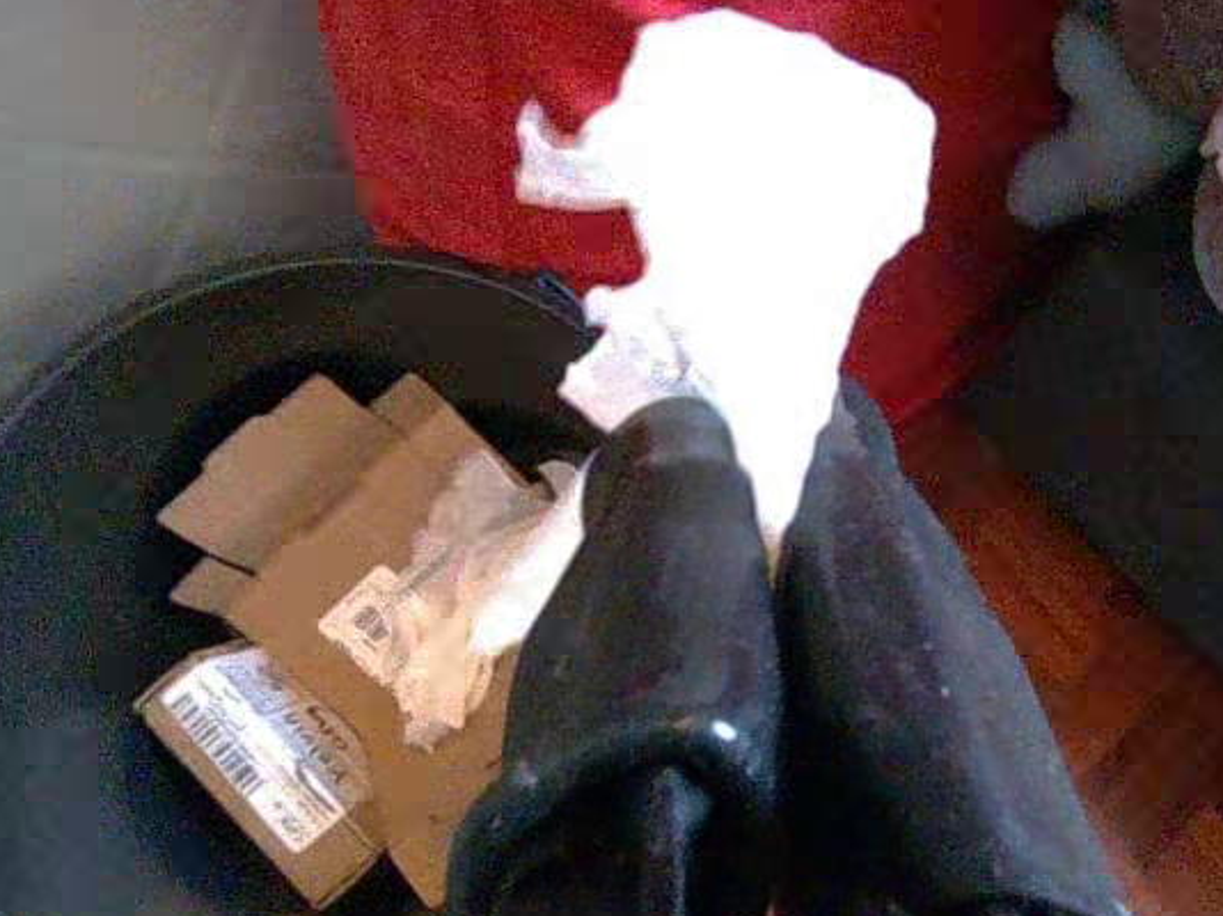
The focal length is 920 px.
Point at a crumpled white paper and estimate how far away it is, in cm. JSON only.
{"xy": [759, 214], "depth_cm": 8.7}
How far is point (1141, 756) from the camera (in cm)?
63.0
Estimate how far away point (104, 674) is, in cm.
39.5
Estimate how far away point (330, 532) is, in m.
0.431
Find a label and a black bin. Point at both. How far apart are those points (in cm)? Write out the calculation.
Label: at (266, 752), depth ~ 41.0 cm
Black bin: at (79, 420), depth ~ 35.4 cm
Difference in the image plane ~ 15.1 cm
Depth difference = 41.0 - 35.4 = 5.6 cm
Straight-line distance = sqrt(difference in the image plane**2 + depth difference**2) = sqrt(15.1**2 + 5.6**2) = 16.1 cm
